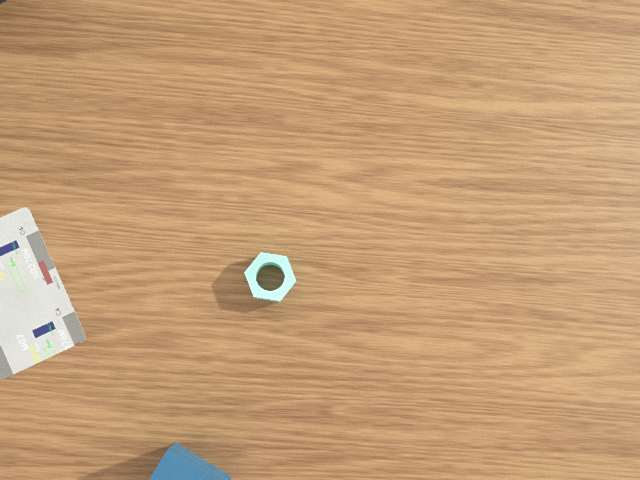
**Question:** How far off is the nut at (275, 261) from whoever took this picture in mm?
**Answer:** 469

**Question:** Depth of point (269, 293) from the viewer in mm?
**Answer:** 466

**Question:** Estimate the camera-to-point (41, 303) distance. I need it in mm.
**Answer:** 471

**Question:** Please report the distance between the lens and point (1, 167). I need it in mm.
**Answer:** 482

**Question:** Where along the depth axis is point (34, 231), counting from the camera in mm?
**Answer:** 477

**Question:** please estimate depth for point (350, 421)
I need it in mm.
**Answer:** 472

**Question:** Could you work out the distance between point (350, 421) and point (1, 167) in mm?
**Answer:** 251

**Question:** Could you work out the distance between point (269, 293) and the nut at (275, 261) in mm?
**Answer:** 19

